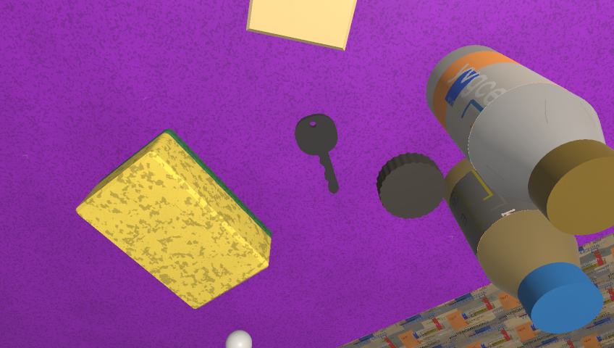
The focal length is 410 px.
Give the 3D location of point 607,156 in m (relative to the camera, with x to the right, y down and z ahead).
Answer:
(0.092, -0.005, 0.127)

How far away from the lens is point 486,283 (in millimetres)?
312

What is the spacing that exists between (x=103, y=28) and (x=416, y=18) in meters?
0.168

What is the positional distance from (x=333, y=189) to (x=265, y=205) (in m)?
0.047

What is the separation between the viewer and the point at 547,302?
0.577 ft

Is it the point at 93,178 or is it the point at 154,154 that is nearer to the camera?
the point at 154,154

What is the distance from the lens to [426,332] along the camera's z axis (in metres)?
1.477

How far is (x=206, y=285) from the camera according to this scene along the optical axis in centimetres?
26.5

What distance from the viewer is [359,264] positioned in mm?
303

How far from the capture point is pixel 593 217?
0.138 meters

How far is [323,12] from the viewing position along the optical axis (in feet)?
0.581

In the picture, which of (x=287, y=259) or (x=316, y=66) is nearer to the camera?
(x=316, y=66)

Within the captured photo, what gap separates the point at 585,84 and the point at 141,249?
27.8cm

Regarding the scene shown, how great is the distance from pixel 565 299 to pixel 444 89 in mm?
110

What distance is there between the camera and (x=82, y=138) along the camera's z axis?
9.96 inches

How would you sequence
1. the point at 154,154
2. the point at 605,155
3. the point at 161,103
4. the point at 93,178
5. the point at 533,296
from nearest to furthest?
1. the point at 605,155
2. the point at 533,296
3. the point at 154,154
4. the point at 161,103
5. the point at 93,178

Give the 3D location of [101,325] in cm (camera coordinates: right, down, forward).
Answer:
(-16.5, 12.2, 33.2)
